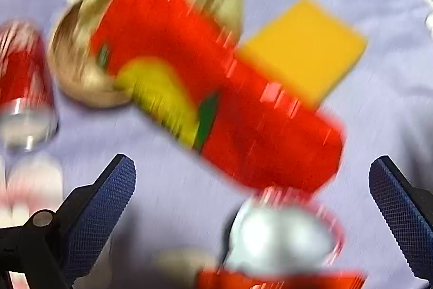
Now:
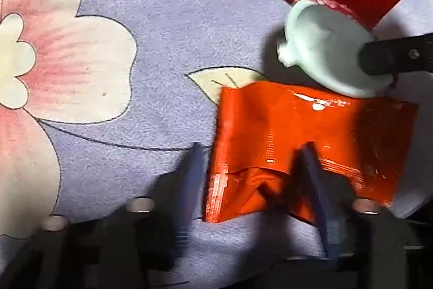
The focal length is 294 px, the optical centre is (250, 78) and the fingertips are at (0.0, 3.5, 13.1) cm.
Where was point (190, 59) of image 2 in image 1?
[152, 242]
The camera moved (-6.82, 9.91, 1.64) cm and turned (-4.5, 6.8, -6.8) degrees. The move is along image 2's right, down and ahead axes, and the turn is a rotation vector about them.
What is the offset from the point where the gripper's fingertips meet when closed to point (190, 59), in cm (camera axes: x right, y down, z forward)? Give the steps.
In image 1: (152, 242)
Lens distortion: too large to triangulate
Depth ≈ 14.7 cm
Right of the camera = (x − centre x) × depth ÷ focal length = (190 − 250) × 14.7 ÷ 294 = -3.0 cm
Down from the camera = (y − centre y) × depth ÷ focal length = (59 − 78) × 14.7 ÷ 294 = -1.0 cm
Offset = (right, down, depth) − fingertips = (-3.0, -1.0, 14.7) − (0.0, 3.5, 13.1) = (-3.0, -4.5, 1.6) cm
Would closing now pinch that exact spot? no
